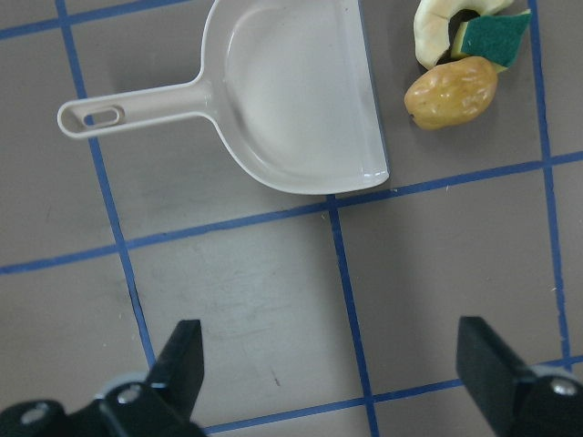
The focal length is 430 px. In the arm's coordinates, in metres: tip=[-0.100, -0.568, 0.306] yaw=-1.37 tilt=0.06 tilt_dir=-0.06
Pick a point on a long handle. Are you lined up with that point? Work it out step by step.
Long handle: at (102, 109)
Where the gripper would land: (311, 211)
Offset right in the picture ≈ -0.182 m
Offset up in the picture ≈ 0.104 m
Picture right, in the arm's axes = (cos(yaw), sin(yaw)) = (cos(-1.37), sin(-1.37)) = (0.199, -0.980)
Picture up, in the arm's axes = (-sin(yaw), cos(yaw)) = (0.980, 0.199)
Move = offset right * picture right + offset up * picture up = -0.182 * (0.199, -0.980) + 0.104 * (0.980, 0.199) = (0.066, 0.199) m
New position = tip + move = (-0.100, -0.568) + (0.066, 0.199) = (-0.034, -0.369) m
Length of the move = sqrt(0.066^2 + 0.199^2) = 0.210 m
Lined up (within 0.02 m)? 0.210 >= 0.02, so no
